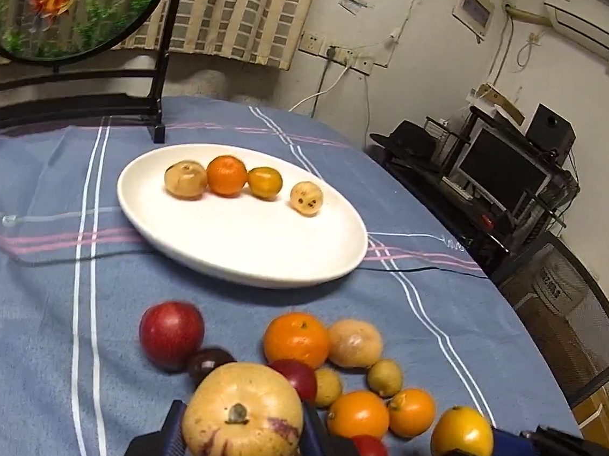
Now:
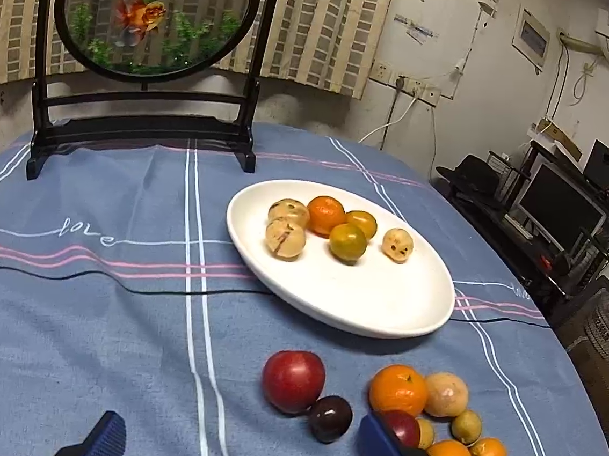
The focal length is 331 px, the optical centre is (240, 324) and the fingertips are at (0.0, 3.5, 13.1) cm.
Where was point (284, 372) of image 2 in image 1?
[157, 324]
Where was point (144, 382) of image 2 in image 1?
[23, 345]
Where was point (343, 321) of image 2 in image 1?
[234, 272]
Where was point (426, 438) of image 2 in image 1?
[328, 389]
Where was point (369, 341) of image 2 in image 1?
[268, 293]
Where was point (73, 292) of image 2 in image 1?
out of view
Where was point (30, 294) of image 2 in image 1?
out of view
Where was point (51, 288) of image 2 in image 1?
out of view
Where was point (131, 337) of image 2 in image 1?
[14, 304]
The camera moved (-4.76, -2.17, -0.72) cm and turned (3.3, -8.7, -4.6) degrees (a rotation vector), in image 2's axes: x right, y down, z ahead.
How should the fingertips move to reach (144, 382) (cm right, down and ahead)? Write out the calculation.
Same point in image 1: (23, 345)
Lens distortion: too large to triangulate
Depth by eye ≈ 19.8 cm
Right of the camera ≈ -6.0 cm
Down from the camera ≈ 3.6 cm
Offset = (right, down, depth) − fingertips = (-6.0, 3.6, 19.8) − (0.0, 3.5, 13.1) = (-6.0, 0.1, 6.7) cm
Between the fingers? no
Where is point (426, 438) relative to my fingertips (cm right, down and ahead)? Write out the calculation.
Same point in image 1: (328, 389)
Lens distortion: too large to triangulate
Depth by eye ≈ 19.3 cm
Right of the camera ≈ 12.9 cm
Down from the camera ≈ 7.9 cm
Offset = (right, down, depth) − fingertips = (12.9, 7.9, 19.3) − (0.0, 3.5, 13.1) = (12.9, 4.4, 6.2) cm
Between the fingers? no
